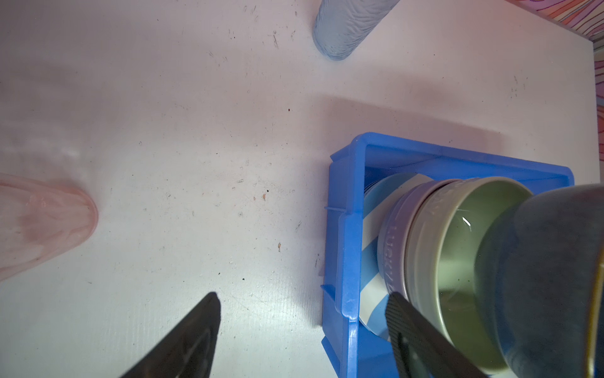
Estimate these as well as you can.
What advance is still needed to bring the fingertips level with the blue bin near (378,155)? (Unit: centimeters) 17.3
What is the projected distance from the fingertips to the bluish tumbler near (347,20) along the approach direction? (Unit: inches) 9.2
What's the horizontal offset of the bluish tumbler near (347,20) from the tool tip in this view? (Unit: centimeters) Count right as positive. 5.3
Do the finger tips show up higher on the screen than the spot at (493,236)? no
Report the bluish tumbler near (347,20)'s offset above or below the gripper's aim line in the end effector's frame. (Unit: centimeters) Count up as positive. 13.8
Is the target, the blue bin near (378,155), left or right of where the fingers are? right
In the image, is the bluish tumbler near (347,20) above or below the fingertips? above
